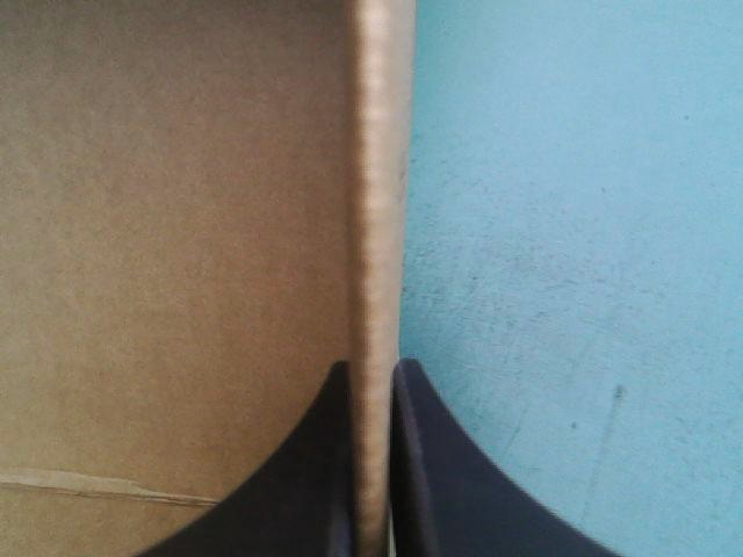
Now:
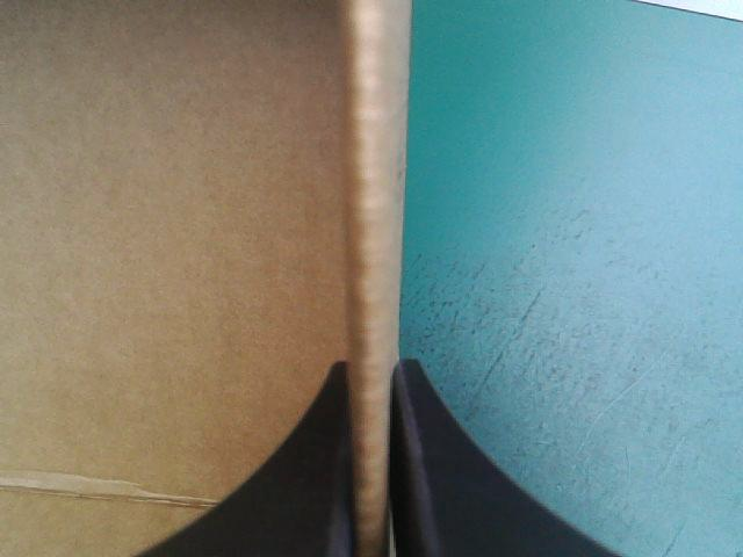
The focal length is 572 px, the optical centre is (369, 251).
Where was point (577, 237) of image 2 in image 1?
[414, 161]
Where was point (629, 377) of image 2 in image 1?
[469, 285]
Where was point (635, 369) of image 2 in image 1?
[473, 277]
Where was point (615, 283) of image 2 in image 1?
[451, 201]
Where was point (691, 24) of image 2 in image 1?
out of view
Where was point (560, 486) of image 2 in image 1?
hidden
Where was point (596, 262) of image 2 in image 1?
[433, 183]
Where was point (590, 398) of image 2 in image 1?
[436, 310]
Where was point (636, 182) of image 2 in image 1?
[463, 103]
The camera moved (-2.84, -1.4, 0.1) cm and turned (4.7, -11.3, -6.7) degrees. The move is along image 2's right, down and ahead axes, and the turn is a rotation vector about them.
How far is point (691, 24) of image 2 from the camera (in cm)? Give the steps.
Same point in image 1: out of view, so can't triangulate
Depth ≈ 49.0 cm
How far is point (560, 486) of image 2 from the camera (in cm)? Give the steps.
Same point in image 1: hidden, so can't triangulate
Depth ≈ 37.3 cm
